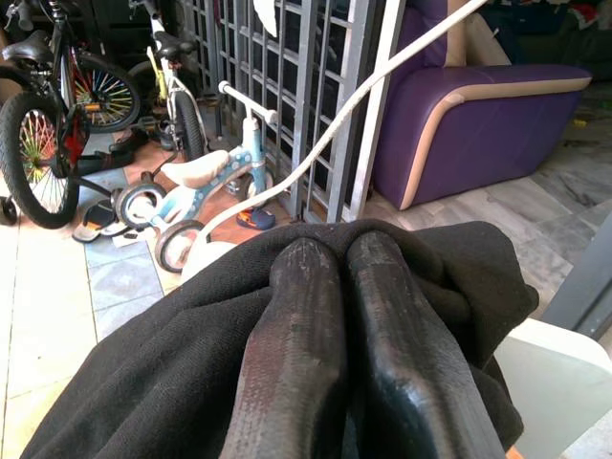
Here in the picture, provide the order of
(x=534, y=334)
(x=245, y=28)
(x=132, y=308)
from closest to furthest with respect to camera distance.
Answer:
(x=534, y=334)
(x=132, y=308)
(x=245, y=28)

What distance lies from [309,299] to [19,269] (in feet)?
4.43

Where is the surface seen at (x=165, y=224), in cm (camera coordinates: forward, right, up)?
(118.7, -43.6, 0.1)

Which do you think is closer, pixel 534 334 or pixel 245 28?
pixel 534 334

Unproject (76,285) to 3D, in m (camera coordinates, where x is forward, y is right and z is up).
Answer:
(1.084, -0.654, -0.172)

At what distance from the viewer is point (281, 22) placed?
114.6 cm

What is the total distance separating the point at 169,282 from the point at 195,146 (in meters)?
0.47

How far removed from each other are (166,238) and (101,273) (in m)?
0.25

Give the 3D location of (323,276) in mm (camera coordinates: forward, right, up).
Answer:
(76, 3, -10)

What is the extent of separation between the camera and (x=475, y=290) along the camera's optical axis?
115mm

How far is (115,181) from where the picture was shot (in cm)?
148.4

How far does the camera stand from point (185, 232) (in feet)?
3.55

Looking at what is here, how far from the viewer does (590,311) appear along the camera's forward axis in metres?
0.66

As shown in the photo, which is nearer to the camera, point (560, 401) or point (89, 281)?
point (560, 401)

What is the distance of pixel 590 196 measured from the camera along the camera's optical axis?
1.56m

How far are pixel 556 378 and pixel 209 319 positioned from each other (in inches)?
12.52

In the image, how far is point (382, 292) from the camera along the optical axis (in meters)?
0.07

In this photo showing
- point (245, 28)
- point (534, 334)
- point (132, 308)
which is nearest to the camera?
point (534, 334)

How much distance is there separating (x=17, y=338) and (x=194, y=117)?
80.5 cm

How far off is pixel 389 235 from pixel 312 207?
4.040 feet

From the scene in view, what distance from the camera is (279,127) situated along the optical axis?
1.31 metres

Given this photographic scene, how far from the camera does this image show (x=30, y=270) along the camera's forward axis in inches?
44.03
